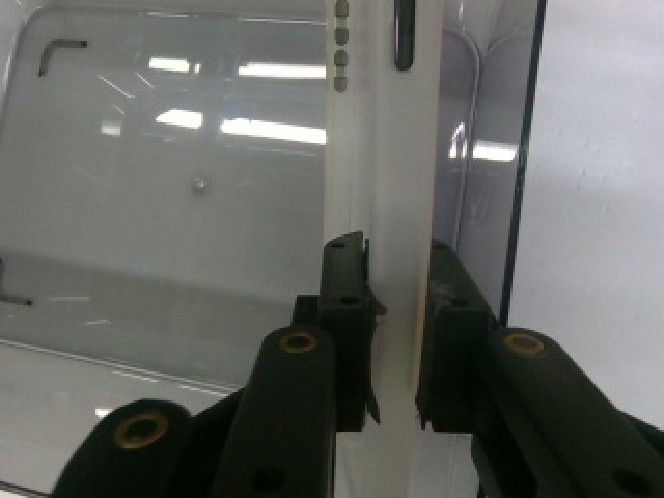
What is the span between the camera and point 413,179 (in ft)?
0.229

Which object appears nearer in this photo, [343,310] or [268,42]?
[343,310]

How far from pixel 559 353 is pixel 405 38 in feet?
0.173

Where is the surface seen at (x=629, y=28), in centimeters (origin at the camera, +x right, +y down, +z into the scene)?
(11.8, -8.8, 17.5)

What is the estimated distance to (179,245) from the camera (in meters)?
0.199

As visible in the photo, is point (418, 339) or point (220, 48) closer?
point (418, 339)

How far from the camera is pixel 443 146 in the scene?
0.184 m

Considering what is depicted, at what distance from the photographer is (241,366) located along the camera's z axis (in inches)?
7.45

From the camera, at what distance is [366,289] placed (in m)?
0.083

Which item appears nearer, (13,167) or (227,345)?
(227,345)

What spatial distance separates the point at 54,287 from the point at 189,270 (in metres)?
0.067

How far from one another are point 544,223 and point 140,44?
0.197 m

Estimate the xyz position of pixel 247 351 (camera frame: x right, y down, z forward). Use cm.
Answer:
(-3.5, 4.3, 18.9)

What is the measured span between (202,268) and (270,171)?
0.169 feet

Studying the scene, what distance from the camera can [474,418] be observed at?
77 millimetres

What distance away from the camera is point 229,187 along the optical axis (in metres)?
0.198

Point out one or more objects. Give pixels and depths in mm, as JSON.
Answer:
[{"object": "flat white panel", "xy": [389, 156], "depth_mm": 69}]

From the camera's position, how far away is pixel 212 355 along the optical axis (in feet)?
0.629
